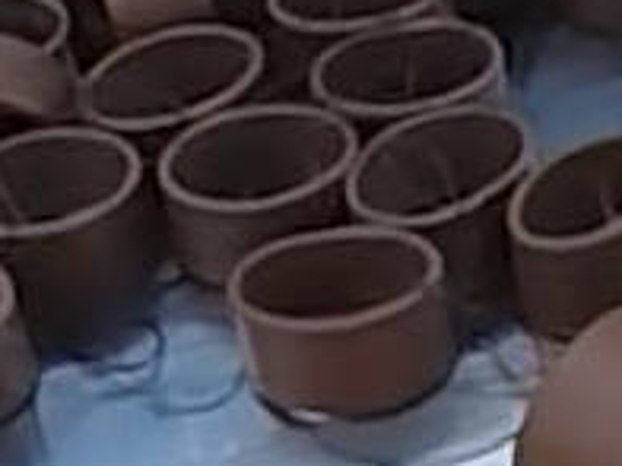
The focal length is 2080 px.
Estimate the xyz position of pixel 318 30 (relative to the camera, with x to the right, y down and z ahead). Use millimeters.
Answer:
(1, -35, 357)

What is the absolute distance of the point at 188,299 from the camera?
1.089 ft

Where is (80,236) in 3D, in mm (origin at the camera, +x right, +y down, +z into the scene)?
(-36, 0, 330)

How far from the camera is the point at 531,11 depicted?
371 mm

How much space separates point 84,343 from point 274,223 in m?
0.038

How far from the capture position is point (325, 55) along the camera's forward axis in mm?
349

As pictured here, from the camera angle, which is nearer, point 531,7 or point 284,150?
point 284,150

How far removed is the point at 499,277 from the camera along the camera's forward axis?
32.3 cm

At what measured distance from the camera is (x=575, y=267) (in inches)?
12.53

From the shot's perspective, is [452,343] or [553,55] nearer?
[452,343]

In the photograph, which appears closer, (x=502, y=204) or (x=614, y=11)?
(x=502, y=204)

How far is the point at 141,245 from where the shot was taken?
1.094ft

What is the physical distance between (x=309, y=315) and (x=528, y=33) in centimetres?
8.7

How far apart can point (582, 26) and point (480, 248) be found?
71 millimetres

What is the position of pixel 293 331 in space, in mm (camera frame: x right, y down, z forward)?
(-3, 14, 307)

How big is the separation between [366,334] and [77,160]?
6.3 centimetres

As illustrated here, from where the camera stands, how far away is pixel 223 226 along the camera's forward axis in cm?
32.7

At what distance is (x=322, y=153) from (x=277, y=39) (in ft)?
0.108

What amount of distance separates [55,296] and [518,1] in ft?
0.331

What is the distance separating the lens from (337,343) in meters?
0.306

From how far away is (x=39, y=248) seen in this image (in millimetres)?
329
